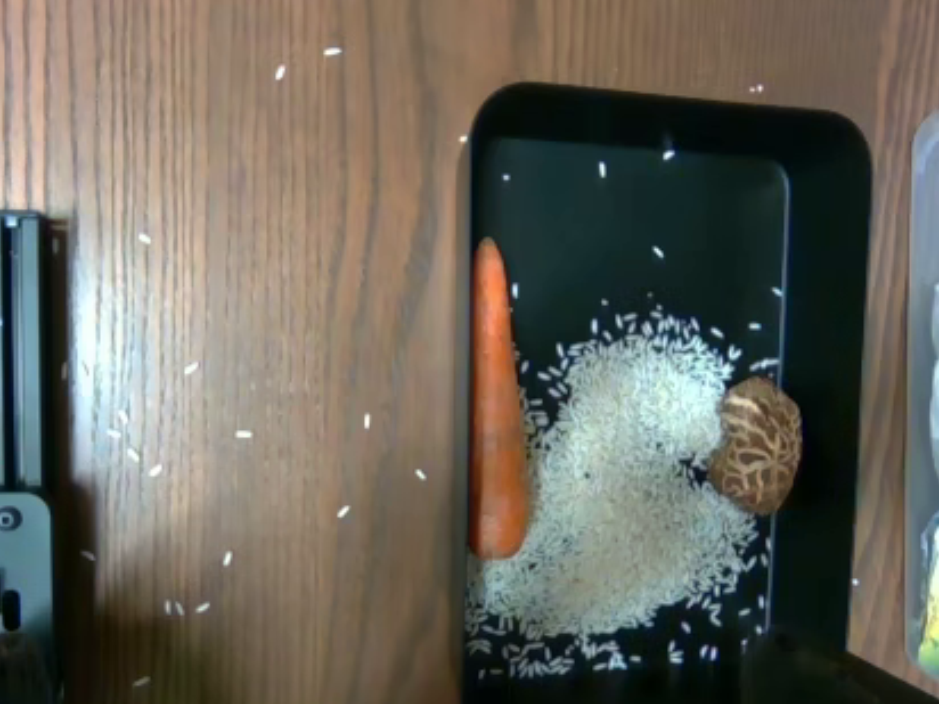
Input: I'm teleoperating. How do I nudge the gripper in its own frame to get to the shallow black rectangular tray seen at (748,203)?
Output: 16.7 cm right / 0.5 cm up / 28.7 cm forward.
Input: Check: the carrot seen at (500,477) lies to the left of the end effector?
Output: No.
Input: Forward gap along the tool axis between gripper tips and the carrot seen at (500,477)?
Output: 19.4 cm.
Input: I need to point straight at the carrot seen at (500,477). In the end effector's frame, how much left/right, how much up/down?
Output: 4.3 cm right / 9.0 cm down.
